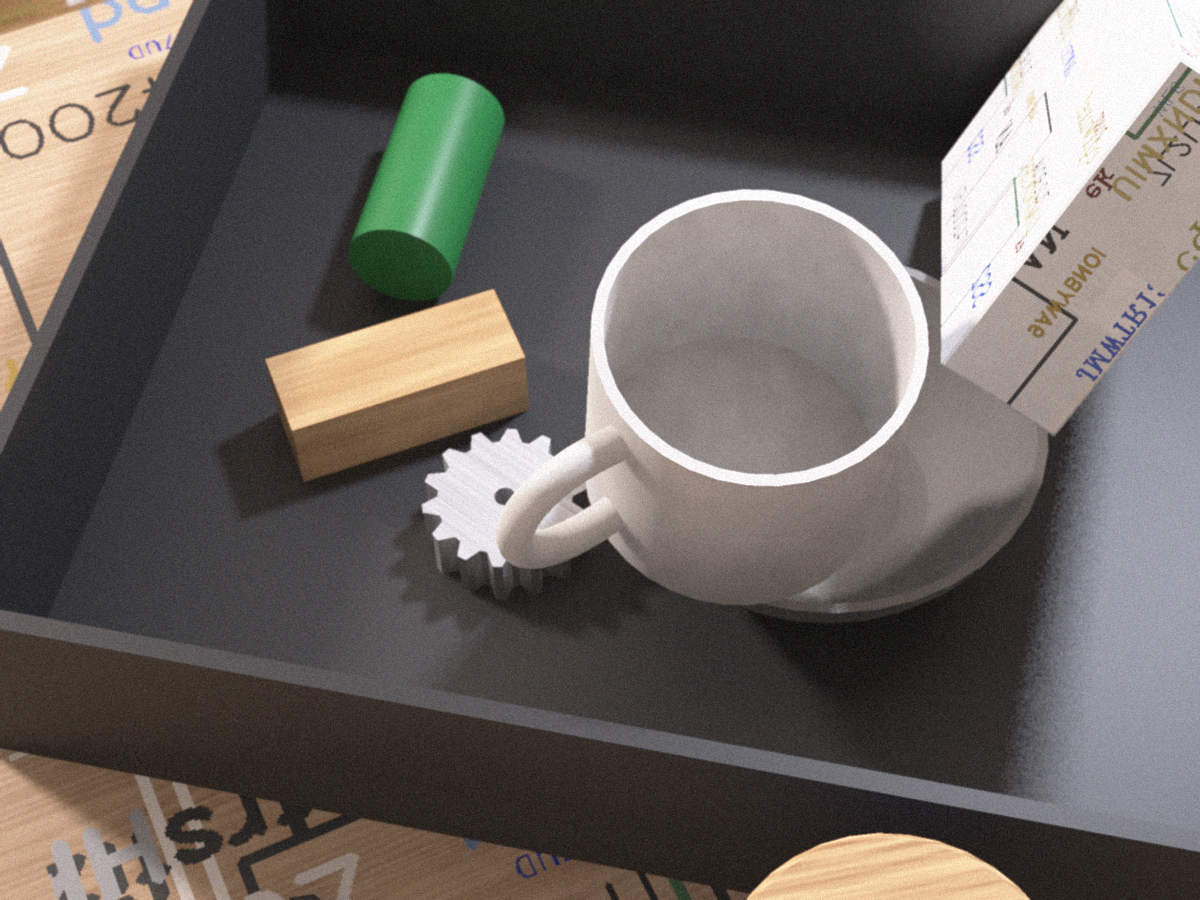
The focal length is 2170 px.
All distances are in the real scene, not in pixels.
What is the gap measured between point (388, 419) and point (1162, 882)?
271mm

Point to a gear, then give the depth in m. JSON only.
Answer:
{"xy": [479, 506], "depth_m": 0.653}

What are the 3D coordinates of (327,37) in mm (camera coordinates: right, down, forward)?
(-99, -150, 791)

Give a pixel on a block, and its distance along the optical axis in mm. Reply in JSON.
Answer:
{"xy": [399, 384], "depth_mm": 670}

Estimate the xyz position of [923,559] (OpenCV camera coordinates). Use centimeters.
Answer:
(9.7, 3.3, 65.0)

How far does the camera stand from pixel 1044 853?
0.545 metres

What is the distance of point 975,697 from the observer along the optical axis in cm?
63.3

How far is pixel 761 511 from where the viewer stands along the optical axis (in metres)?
0.546

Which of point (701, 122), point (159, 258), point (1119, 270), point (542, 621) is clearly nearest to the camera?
point (1119, 270)

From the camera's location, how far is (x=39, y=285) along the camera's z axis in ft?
2.414

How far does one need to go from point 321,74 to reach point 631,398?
23.0cm

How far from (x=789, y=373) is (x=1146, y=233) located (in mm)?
120

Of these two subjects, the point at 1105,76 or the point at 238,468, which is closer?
the point at 1105,76

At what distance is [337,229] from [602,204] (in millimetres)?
91

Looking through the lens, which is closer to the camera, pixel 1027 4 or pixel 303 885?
pixel 303 885

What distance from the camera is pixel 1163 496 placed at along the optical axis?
2.207 feet

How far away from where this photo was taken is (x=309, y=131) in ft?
2.528

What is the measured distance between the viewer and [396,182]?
70.9 cm

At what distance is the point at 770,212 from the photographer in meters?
0.573
